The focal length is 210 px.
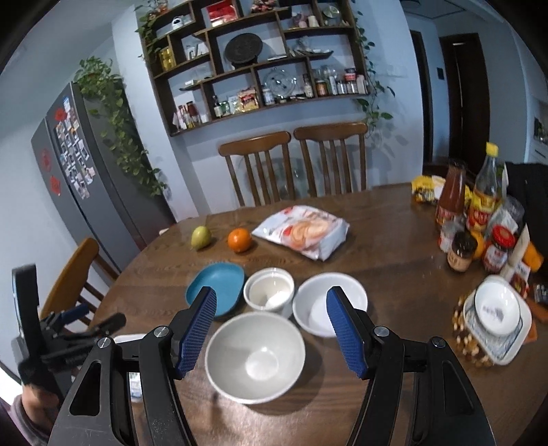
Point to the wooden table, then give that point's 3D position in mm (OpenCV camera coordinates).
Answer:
[376,240], at (247, 12, 455)

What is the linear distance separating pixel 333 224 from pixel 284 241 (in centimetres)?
11.9

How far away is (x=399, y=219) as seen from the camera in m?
0.494

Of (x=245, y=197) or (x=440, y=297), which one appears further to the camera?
(x=245, y=197)

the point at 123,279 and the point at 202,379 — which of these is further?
the point at 123,279

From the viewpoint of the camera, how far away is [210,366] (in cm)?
25.1

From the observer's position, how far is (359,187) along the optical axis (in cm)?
142.5

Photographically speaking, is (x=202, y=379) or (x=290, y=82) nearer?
(x=202, y=379)

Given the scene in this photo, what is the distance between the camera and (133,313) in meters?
0.427

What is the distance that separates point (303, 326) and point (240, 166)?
130.8 centimetres

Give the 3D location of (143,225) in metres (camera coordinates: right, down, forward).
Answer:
(-0.893, -0.068, 1.274)

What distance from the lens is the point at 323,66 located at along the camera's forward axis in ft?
3.165

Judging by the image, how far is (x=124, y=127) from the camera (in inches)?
40.06

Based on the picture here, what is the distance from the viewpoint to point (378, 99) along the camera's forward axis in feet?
3.419

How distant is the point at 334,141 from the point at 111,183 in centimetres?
140.6

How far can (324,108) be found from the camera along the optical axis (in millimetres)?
1150

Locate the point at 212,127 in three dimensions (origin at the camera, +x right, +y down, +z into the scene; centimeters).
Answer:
(-41.1, -74.2, 129.1)

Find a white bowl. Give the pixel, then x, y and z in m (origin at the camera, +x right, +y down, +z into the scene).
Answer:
(255, 357), at (-0.026, 0.195, 0.297)

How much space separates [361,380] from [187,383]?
0.918 feet
